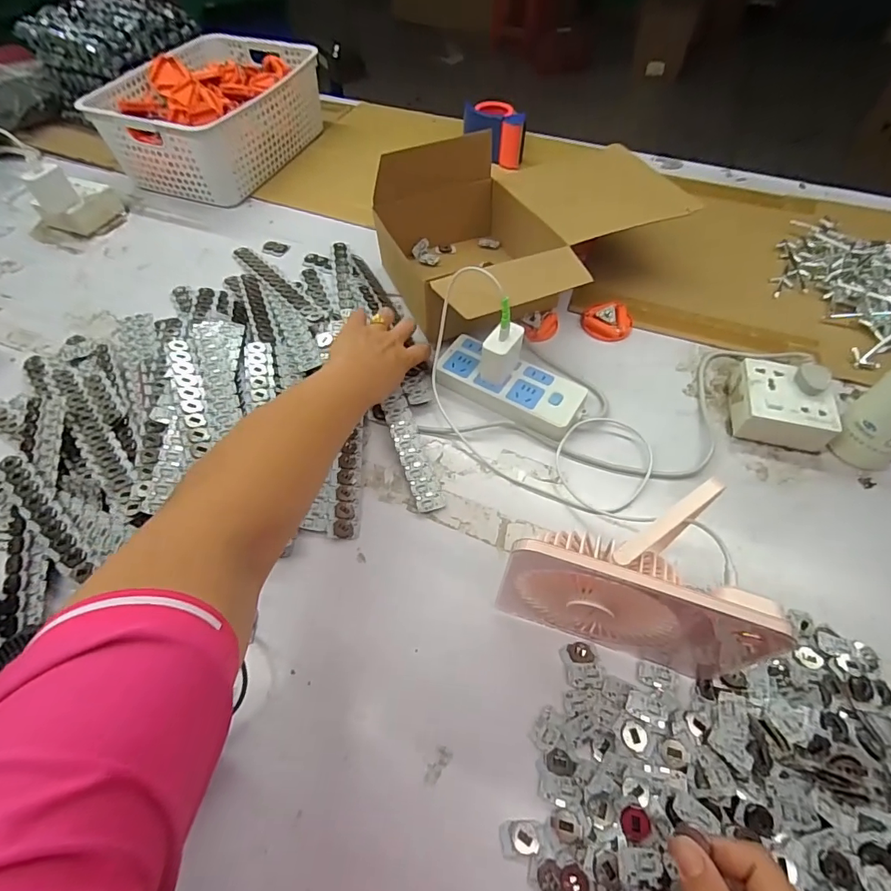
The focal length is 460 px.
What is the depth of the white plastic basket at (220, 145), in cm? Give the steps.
Endpoints: (74, 106), (320, 106)
Real size ≈ 44.7 cm
Size in pixels = 320 - 74 = 246 px
Distance from the camera = focal length · real size / size in pixels = 460 · 44.7 / 246 = 83.6 cm
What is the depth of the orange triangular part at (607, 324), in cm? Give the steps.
Endpoints: (580, 322), (632, 322)
Real size ≈ 6.9 cm
Size in pixels = 632 - 580 = 52 px
Distance from the camera = focal length · real size / size in pixels = 460 · 6.9 / 52 = 61.0 cm
